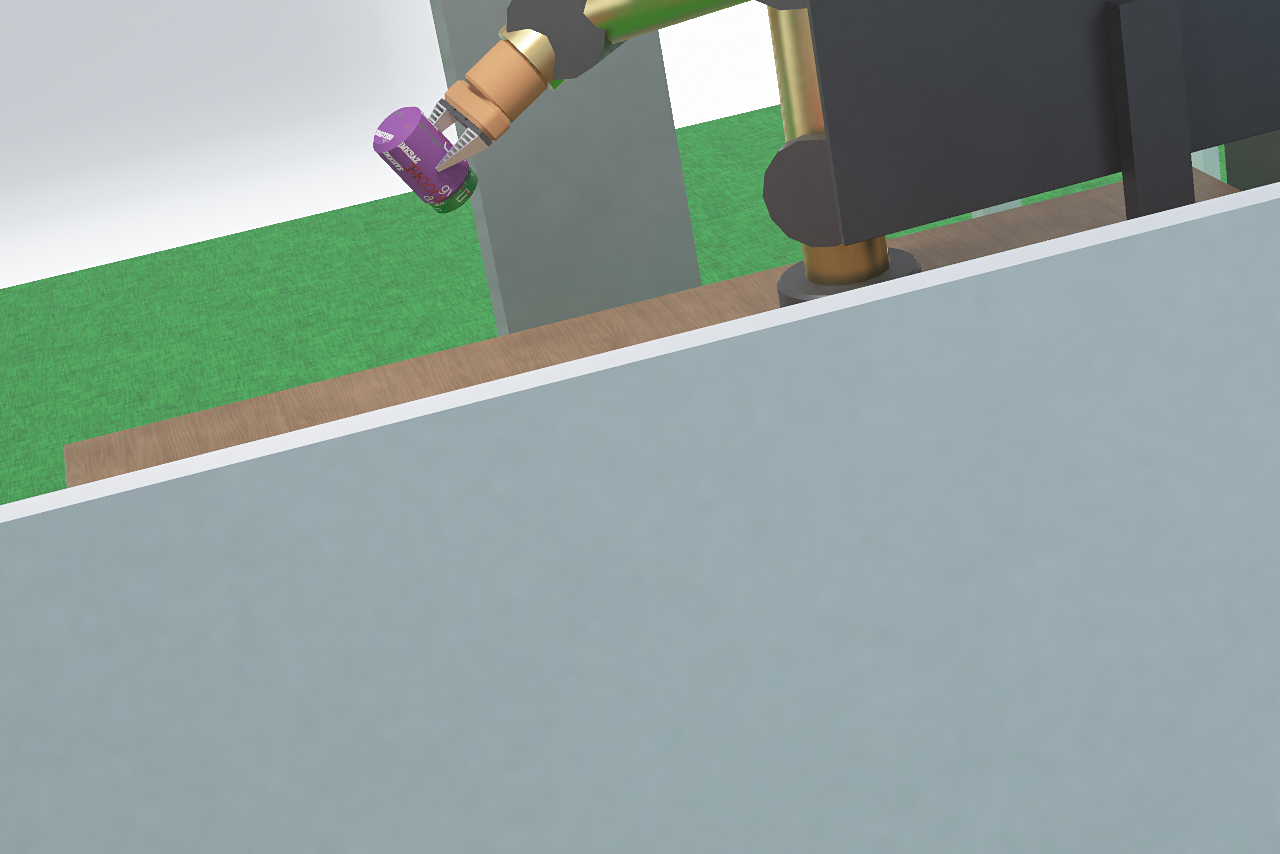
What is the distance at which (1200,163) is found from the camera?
4519mm

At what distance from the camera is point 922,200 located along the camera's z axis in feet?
6.728

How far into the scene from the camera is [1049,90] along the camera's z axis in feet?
6.740

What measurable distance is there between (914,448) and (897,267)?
1186mm

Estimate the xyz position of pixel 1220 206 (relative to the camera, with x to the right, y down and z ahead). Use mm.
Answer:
(263, -100, 1082)

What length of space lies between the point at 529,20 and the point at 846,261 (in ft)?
1.320

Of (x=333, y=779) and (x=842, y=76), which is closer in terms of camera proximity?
(x=333, y=779)

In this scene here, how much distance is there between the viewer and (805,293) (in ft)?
7.286

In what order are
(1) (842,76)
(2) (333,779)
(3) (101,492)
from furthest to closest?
(1) (842,76), (2) (333,779), (3) (101,492)

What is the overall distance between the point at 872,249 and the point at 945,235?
8.55 inches

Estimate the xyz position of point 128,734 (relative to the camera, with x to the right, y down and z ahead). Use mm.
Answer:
(-219, 132, 1025)

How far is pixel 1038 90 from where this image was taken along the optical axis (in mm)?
2051

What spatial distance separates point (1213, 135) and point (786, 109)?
0.381 m

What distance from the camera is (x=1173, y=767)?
1.169m

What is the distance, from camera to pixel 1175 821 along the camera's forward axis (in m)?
1.180

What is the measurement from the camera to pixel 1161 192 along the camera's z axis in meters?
2.089

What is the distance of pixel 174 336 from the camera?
5.400 metres

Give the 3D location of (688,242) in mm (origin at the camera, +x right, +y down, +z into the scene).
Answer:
(64, -244, 3162)

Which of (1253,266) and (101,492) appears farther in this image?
(1253,266)

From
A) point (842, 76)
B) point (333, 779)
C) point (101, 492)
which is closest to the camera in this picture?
point (101, 492)

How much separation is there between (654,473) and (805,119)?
1171 millimetres

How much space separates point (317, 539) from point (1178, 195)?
1.264 m
